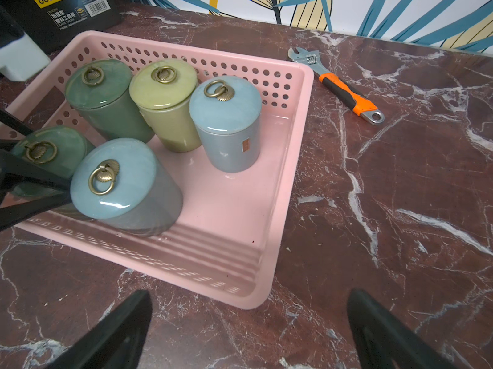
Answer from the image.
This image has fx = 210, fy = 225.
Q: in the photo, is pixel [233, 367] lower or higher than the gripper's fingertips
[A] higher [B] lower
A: B
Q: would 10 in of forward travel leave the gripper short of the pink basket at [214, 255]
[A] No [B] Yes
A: A
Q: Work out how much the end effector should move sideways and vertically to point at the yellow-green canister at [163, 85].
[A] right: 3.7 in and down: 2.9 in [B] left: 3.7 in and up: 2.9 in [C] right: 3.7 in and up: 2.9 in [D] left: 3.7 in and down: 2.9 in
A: B
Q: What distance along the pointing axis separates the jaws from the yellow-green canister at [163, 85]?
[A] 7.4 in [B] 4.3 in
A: A
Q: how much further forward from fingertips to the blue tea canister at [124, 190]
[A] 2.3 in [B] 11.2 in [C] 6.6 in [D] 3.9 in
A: D
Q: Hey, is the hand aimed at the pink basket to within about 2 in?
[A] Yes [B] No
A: B
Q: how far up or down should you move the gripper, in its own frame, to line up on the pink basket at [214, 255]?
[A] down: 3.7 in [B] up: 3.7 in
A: A
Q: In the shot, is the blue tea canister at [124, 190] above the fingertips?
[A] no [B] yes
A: B
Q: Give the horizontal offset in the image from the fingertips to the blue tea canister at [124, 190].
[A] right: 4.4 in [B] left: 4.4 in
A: B
